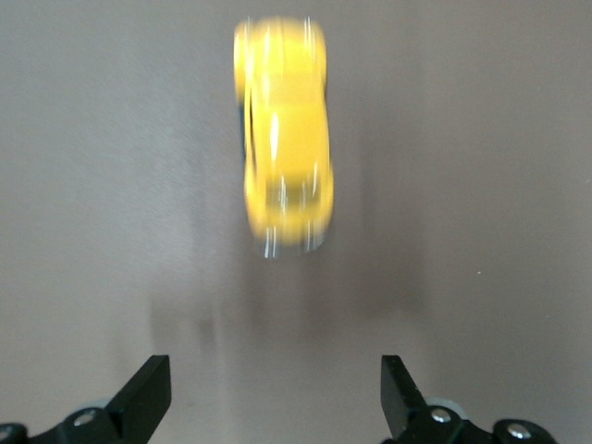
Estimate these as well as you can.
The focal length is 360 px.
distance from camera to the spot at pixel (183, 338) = 7.8 in.
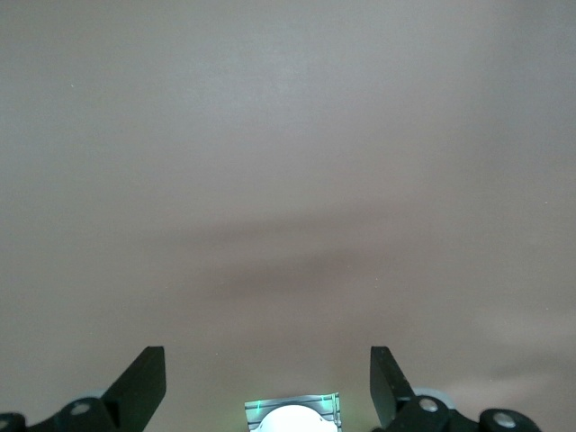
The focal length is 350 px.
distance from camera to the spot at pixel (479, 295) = 26.9 in.
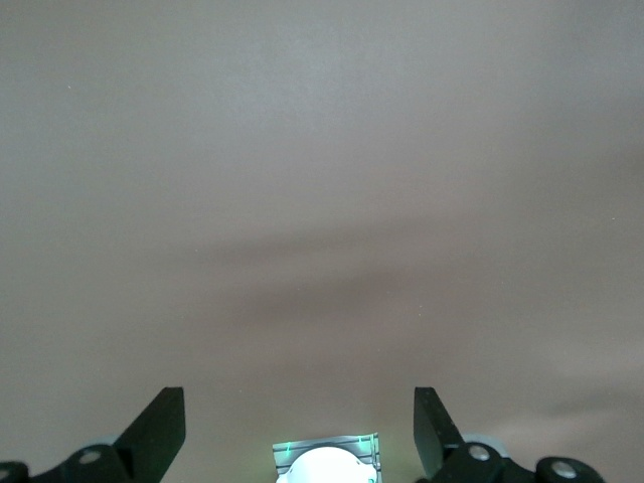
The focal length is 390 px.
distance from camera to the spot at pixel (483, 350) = 27.0 in.
